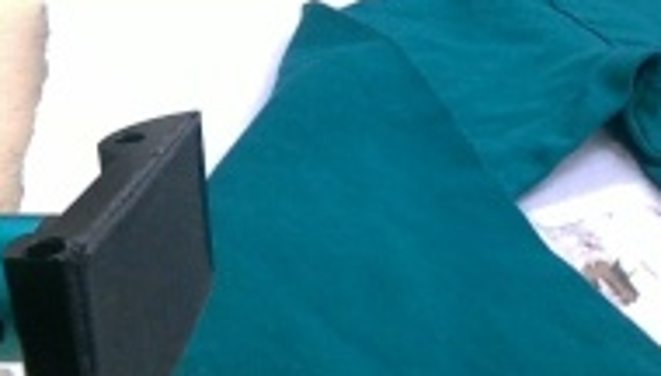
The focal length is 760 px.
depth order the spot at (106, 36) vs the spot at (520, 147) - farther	the spot at (106, 36)
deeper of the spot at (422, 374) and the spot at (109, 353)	the spot at (422, 374)
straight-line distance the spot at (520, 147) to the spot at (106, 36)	7.1 inches
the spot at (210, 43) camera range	12.2 inches
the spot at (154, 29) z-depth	12.7 inches
